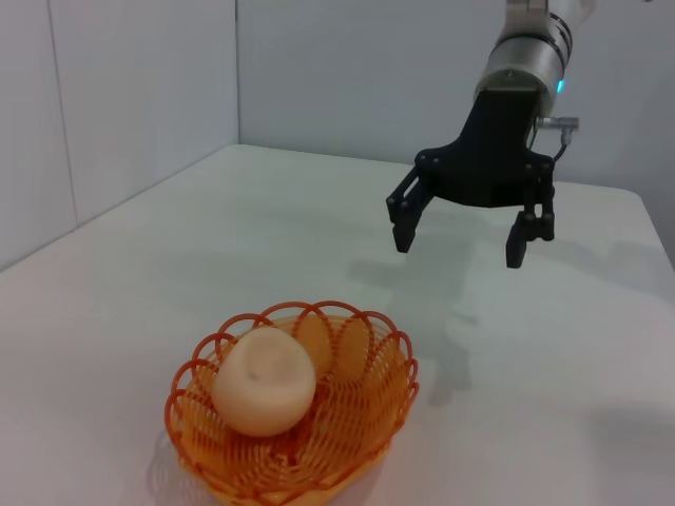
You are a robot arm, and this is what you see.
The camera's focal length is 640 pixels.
What's the camera depth reading for the pastry at (x=265, y=381)?
Answer: ~35.2 cm.
how wide the pastry at (x=265, y=381) is?
Answer: ~5.5 cm.
